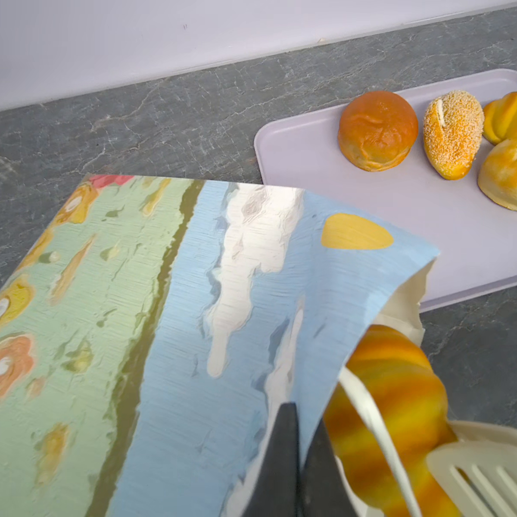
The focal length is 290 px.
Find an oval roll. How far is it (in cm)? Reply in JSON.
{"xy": [452, 132], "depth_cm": 31.8}
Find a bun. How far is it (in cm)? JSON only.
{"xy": [378, 129], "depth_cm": 32.4}
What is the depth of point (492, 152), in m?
0.319
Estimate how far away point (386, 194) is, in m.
0.339
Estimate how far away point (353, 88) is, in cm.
42.0
